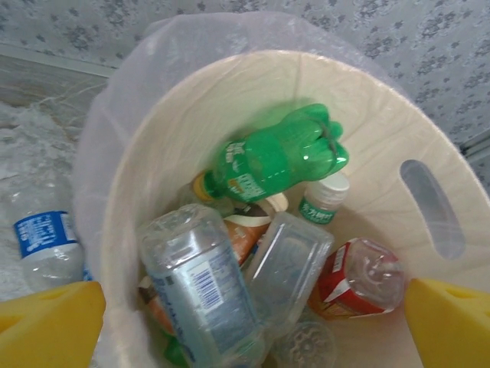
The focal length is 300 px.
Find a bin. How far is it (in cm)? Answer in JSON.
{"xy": [417, 199], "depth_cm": 25.9}
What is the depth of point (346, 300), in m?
0.256
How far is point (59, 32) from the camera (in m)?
0.460
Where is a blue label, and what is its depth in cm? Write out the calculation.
Pixel: (44, 230)
Opposite edges: (39, 214), (48, 248)
Span in the image = √((48 - 39)² + (248 - 214)²) = 35 px
Physical span ≈ 4.1 cm
Distance from the camera = focal length · physical span / span in the image = 300 · 4.1 / 35 = 35.1 cm
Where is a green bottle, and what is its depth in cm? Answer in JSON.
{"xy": [289, 152], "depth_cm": 24.2}
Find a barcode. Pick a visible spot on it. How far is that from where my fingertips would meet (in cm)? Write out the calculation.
Where the fingertips would meet: at (252, 297), depth ≈ 9.3 cm
Barcode: at (203, 279), depth ≈ 19.6 cm
Forward = object depth - fingertip depth = 19.6 - 9.3 = 10.3 cm
Right of the fingertips ≈ -3.1 cm
Down from the fingertips ≈ 2.7 cm
Distance = √(forward² + right² + down²) = √(10.3² + (-3.1)² + 2.7²) = 11.1 cm
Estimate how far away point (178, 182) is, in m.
0.292
